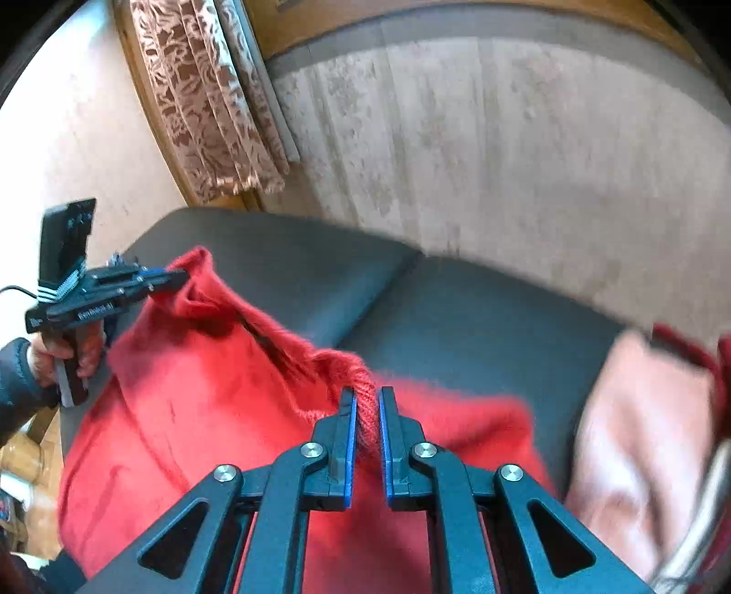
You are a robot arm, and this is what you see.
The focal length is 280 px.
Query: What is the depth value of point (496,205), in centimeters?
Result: 40.7 centimeters
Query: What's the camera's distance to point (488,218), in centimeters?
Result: 43.5 centimeters
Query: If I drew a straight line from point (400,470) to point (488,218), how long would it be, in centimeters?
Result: 47.3 centimeters
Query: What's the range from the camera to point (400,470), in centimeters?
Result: 6.7 centimeters
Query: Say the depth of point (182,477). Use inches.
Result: 5.1 inches
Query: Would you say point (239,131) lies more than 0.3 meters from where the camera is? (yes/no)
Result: Yes
